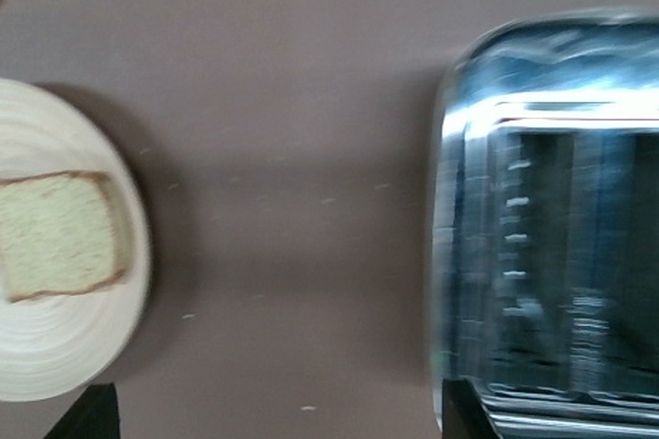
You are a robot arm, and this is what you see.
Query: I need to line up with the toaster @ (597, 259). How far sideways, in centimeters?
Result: Right 15.4 centimeters
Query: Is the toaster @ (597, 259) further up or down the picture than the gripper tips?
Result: Up
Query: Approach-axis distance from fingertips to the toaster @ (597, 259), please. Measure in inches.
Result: Around 4.4 inches
